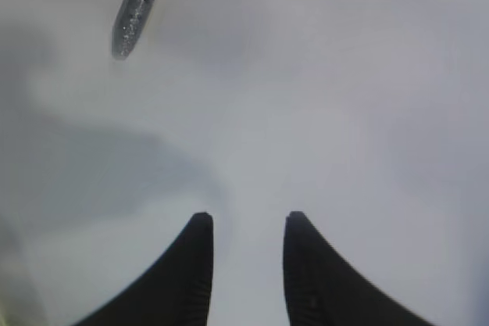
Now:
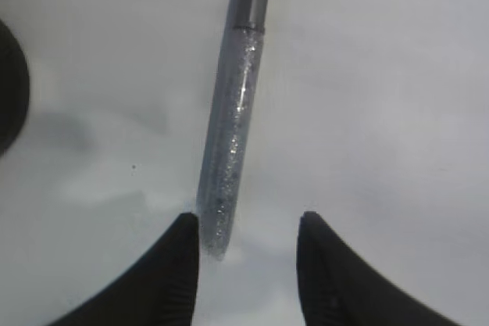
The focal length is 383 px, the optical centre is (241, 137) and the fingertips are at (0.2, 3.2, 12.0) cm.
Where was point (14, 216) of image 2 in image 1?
out of view
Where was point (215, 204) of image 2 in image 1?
[126, 18]
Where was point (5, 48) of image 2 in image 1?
out of view
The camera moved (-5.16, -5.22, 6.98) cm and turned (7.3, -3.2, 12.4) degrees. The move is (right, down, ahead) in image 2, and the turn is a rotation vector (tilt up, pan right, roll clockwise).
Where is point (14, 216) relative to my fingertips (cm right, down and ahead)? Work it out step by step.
Same point in image 1: out of view, so can't triangulate
Depth ≈ 17.4 cm
Right of the camera = (x − centre x) × depth ÷ focal length = (14 − 241) × 17.4 ÷ 383 = -10.3 cm
Down from the camera = (y − centre y) × depth ÷ focal length = (216 − 137) × 17.4 ÷ 383 = 3.6 cm
From the fingertips = (right, down, depth) − fingertips = (-10.3, 3.6, 17.4) − (0.2, 3.2, 12.0) = (-10.5, 0.4, 5.4) cm
If I closed now, would that point be between the fingertips? no
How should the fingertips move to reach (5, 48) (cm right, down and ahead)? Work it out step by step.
Same point in image 1: out of view, so can't triangulate
Depth ≈ 15.2 cm
Right of the camera = (x − centre x) × depth ÷ focal length = (5 − 241) × 15.2 ÷ 383 = -9.4 cm
Down from the camera = (y − centre y) × depth ÷ focal length = (48 − 137) × 15.2 ÷ 383 = -3.5 cm
From the fingertips = (right, down, depth) − fingertips = (-9.4, -3.5, 15.2) − (0.2, 3.2, 12.0) = (-9.6, -6.7, 3.2) cm
If I closed now, would that point be between the fingertips? no
